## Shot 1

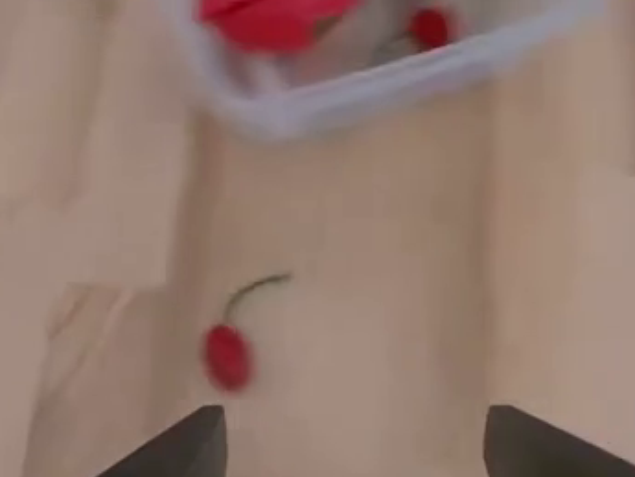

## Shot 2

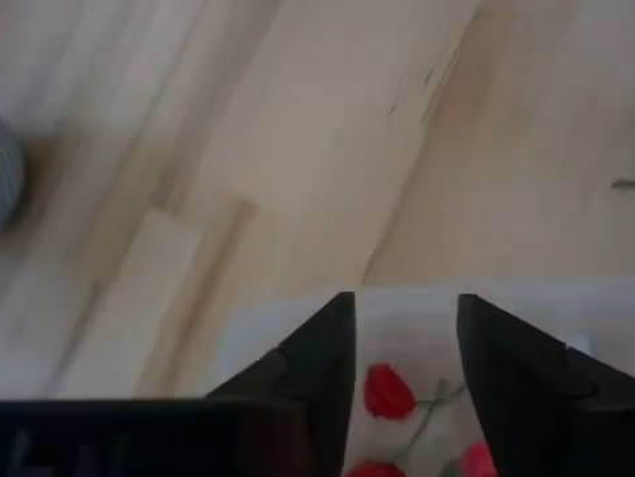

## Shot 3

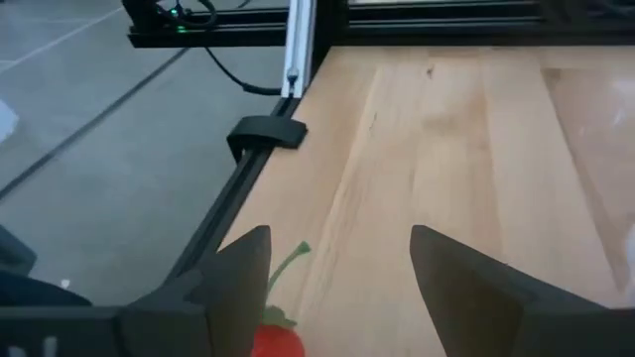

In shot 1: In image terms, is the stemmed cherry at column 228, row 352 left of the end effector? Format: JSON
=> {"value": true}
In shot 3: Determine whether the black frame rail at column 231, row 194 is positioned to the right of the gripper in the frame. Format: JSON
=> {"value": false}
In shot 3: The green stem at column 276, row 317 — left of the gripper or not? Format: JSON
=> {"value": true}
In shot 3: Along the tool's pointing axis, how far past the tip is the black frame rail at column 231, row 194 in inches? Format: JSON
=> {"value_in": 4.2}
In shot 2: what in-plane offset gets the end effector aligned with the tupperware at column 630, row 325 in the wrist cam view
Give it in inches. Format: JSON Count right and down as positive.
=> {"right_in": 3.8, "down_in": 1.4}
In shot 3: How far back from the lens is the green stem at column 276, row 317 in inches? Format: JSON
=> {"value_in": 6.1}
